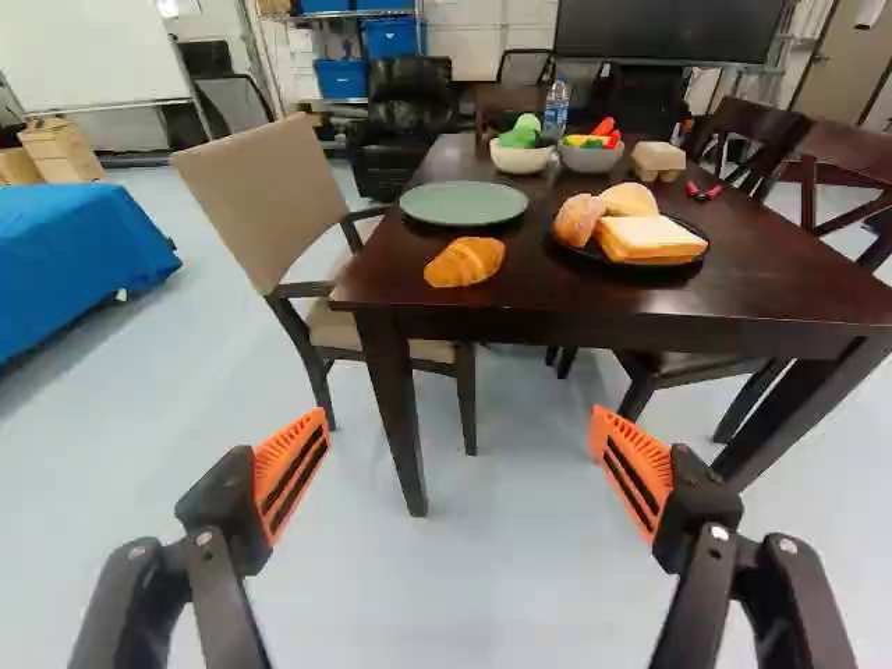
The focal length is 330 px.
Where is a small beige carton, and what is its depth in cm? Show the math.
Pixel: (658, 162)
Edge pixels: (658, 142), (658, 179)
Span in the image = 179 - 142 = 37 px
Actual span ≈ 8.8 cm
Distance from the camera = focal length · actual span / span in the image = 330 · 8.8 / 37 = 78.5 cm
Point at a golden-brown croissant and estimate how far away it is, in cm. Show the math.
Pixel: (464, 261)
Edge pixels: (429, 262), (502, 262)
Span in the image = 502 - 429 = 73 px
Actual span ≈ 10.4 cm
Distance from the camera = focal length · actual span / span in the image = 330 · 10.4 / 73 = 47.0 cm
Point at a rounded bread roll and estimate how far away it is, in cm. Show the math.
Pixel: (579, 220)
Edge pixels: (560, 208), (594, 227)
Span in the image = √((594 - 560)² + (227 - 208)²) = 39 px
Actual span ≈ 6.2 cm
Distance from the camera = focal length · actual span / span in the image = 330 · 6.2 / 39 = 52.5 cm
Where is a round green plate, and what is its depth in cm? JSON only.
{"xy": [464, 202], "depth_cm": 69.1}
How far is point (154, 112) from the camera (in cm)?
370.6
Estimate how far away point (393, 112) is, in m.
2.786
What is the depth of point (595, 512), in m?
0.917
